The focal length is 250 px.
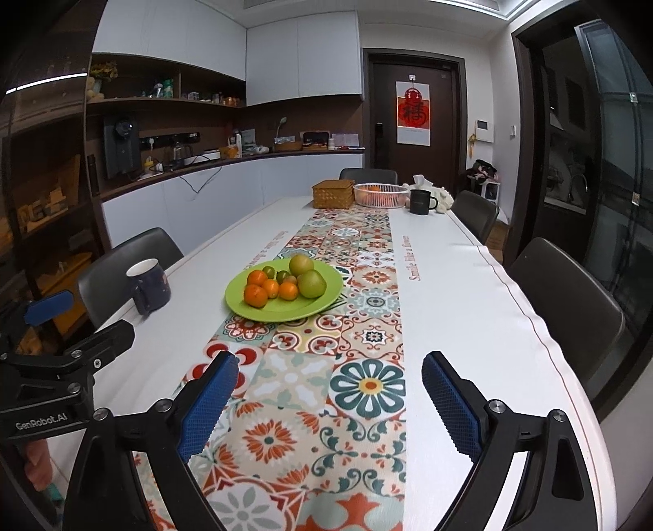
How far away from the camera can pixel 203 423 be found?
0.239 feet

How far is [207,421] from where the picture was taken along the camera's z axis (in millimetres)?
76

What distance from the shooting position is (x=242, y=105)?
1782 millimetres

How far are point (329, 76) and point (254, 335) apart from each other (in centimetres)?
207.7

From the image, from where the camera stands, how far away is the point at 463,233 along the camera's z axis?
76.7 cm

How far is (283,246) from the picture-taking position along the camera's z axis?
0.679 metres

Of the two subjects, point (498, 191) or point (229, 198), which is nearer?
point (229, 198)

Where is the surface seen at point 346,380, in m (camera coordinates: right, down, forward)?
(0.020, 0.121, 0.291)

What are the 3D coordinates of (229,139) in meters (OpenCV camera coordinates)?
(-0.794, -1.123, 1.654)

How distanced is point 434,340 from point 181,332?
1.336 feet

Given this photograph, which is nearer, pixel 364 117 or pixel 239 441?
pixel 239 441

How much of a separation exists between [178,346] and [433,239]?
0.704 m

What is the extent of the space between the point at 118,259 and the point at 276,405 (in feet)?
1.883

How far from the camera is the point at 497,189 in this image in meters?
1.719

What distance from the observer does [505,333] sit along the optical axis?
34.0 centimetres

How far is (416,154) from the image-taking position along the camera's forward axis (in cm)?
213.4

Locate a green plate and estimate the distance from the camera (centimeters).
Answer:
(244, 304), 41.4 centimeters

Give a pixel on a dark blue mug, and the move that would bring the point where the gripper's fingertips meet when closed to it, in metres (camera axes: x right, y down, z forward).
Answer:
(147, 286), offset (-0.352, -0.027, 0.263)

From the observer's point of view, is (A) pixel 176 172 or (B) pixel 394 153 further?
(B) pixel 394 153
